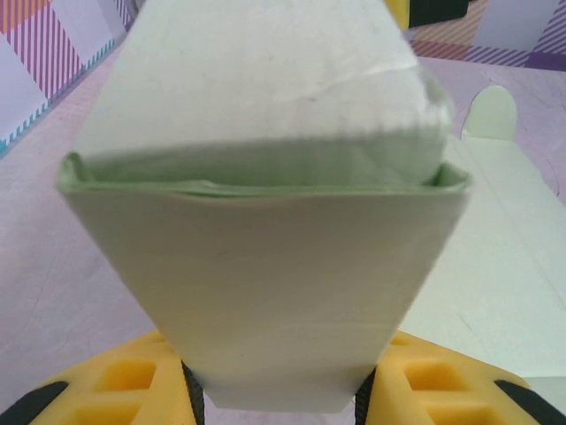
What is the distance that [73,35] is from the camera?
50.0 cm

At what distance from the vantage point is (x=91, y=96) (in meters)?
0.462

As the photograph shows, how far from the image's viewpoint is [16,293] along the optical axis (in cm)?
29.1

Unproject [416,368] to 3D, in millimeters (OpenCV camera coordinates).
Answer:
(27, 30, 66)

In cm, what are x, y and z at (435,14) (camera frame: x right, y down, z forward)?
(7.0, -8.8, 15.2)

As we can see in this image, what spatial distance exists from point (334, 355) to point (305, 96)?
47 millimetres

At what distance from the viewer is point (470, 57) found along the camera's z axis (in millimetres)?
547

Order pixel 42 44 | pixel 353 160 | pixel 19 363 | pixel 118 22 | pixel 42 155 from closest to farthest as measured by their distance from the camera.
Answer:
pixel 353 160
pixel 19 363
pixel 42 155
pixel 42 44
pixel 118 22

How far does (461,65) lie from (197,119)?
54.5 cm

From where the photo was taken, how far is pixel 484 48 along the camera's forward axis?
0.532 metres

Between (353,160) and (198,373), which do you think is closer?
(353,160)

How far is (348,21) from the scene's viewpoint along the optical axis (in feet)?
0.157

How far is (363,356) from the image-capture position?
0.063 metres

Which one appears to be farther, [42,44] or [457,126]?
[42,44]

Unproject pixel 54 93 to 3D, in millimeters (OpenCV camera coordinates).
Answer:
(-314, -169, 483)

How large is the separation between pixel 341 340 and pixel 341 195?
3.3cm

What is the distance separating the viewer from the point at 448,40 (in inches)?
21.08

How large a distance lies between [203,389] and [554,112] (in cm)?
50.7

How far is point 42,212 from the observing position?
1.126 ft

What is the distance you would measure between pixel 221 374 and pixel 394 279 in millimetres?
47

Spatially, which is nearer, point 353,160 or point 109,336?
point 353,160

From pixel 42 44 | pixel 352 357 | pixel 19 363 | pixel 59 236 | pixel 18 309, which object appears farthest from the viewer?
pixel 42 44

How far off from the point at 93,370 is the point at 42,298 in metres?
0.280
